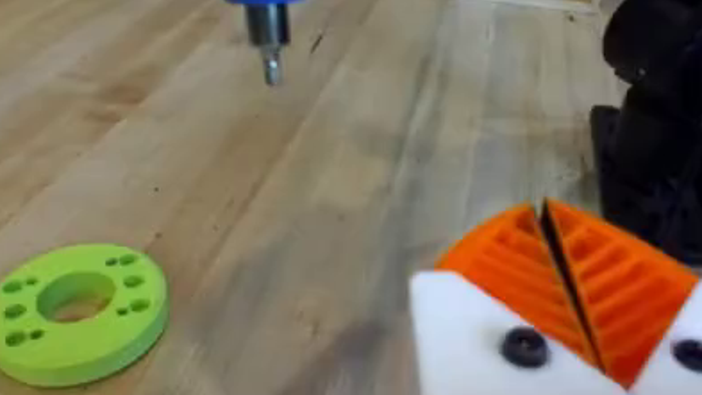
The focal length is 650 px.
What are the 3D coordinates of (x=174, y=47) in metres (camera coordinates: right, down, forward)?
(-0.173, -0.148, 0.647)

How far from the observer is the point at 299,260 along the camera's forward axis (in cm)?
40.8

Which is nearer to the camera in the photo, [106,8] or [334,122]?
[334,122]

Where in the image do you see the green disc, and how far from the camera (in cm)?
(75, 317), 35.8 cm

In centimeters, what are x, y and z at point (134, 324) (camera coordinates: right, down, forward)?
(-10.8, 6.4, 33.6)

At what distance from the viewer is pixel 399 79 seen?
61.9 cm

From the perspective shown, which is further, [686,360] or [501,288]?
[501,288]

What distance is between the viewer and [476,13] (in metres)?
0.775

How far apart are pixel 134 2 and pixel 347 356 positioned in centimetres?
54.2

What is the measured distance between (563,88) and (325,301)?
37.2 centimetres

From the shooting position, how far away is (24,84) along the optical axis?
567 mm

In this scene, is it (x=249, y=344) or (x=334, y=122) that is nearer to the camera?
(x=249, y=344)

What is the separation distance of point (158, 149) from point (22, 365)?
0.713 ft

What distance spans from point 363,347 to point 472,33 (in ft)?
1.565

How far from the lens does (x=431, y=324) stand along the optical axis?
0.408ft

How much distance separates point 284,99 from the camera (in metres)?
0.573

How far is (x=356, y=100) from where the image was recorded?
1.905ft

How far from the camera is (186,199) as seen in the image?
45.2 cm
